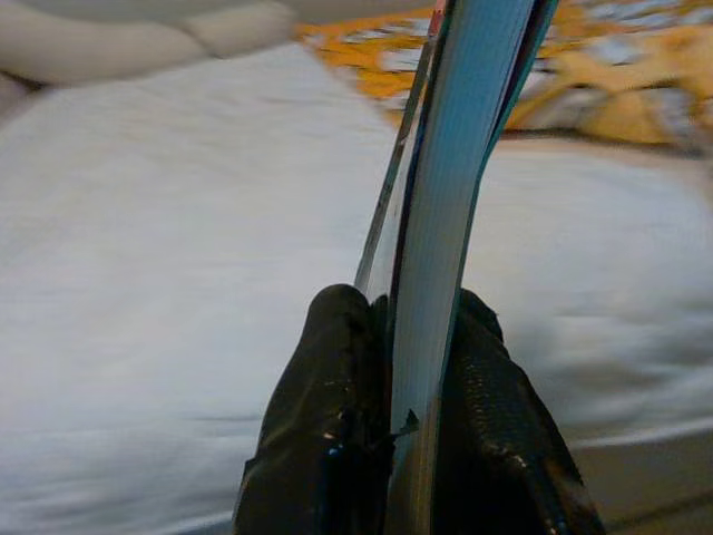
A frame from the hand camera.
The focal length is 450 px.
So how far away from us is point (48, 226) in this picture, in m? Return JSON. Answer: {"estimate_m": 0.538}
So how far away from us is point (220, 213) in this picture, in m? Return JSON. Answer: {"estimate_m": 0.519}
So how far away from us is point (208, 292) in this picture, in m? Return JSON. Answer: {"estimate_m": 0.410}
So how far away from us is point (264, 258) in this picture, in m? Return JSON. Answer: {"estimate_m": 0.440}
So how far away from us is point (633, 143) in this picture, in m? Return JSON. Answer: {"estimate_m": 0.518}
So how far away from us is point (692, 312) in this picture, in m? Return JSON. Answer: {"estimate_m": 0.371}
